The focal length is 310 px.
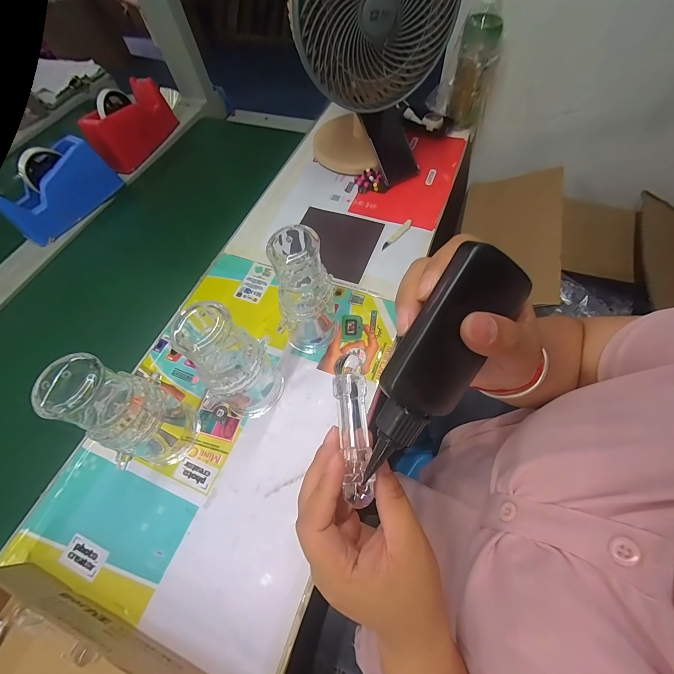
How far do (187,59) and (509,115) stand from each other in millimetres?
728

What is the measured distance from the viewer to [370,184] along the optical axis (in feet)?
1.939

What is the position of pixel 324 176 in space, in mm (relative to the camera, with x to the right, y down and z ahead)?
(-26, -315, 613)

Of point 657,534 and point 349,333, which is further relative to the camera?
point 349,333

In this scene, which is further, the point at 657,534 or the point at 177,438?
the point at 177,438

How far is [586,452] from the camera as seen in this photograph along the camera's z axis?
219mm

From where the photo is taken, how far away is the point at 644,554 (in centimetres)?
17.3

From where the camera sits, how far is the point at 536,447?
0.825ft

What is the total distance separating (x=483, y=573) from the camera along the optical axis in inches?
9.14

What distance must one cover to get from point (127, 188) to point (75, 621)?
0.730 metres

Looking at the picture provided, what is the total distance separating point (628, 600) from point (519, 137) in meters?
0.841

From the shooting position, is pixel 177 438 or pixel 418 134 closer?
pixel 177 438

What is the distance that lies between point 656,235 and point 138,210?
1.184 meters

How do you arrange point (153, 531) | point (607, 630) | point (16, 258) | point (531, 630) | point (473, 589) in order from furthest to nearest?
point (16, 258) > point (153, 531) > point (473, 589) > point (531, 630) > point (607, 630)

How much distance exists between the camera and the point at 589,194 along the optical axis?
2.648ft

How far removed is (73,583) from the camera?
0.328 meters

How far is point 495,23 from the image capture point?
0.548 metres

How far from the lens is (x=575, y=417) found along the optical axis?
24.9 centimetres

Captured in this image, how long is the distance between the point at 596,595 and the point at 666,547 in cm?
4.6

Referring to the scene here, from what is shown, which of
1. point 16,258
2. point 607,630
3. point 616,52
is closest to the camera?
point 607,630

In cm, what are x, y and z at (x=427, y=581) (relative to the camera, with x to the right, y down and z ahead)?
(5.5, 14.8, 18.8)

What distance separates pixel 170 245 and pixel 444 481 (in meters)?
0.821

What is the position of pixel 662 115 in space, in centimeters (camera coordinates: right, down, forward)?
(63.0, -42.8, 60.2)
